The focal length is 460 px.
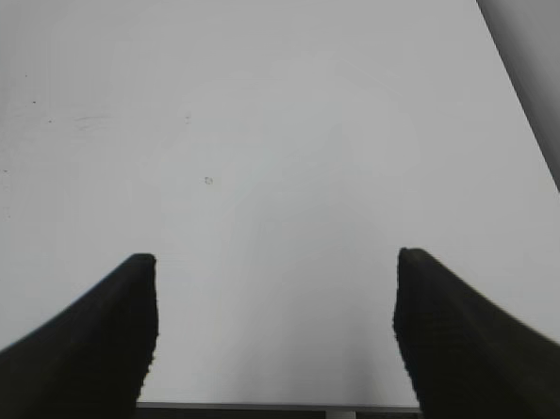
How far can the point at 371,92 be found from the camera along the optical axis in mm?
478

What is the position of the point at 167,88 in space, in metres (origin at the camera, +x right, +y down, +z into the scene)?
(-0.116, -0.124, 0.474)

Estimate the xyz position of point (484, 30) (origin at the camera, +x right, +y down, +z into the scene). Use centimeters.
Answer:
(24.1, -21.2, 54.0)

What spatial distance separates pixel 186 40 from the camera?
1.702 ft

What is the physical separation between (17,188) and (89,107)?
0.349 feet

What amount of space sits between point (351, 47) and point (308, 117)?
12.2cm

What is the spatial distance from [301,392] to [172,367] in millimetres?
89

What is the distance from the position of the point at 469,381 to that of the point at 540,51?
1.768 feet

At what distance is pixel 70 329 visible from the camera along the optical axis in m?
0.084

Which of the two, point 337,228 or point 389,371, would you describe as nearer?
point 389,371

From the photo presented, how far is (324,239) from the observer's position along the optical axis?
379 mm

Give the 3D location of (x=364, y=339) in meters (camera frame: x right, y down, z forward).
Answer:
(0.060, 0.093, 0.336)

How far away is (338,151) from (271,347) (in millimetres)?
193

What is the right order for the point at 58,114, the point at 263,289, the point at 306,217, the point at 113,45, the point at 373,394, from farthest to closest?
1. the point at 113,45
2. the point at 58,114
3. the point at 306,217
4. the point at 263,289
5. the point at 373,394

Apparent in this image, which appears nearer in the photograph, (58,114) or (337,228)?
(337,228)

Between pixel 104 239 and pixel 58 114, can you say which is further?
pixel 58 114

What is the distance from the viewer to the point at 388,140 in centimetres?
44.1

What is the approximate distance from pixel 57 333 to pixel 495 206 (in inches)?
15.45

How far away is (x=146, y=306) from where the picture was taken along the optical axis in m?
0.110

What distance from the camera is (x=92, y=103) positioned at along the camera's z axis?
459 millimetres

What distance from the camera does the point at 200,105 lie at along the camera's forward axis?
0.461 m

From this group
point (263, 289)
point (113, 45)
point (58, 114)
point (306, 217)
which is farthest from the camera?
point (113, 45)

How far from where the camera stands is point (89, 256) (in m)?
0.365
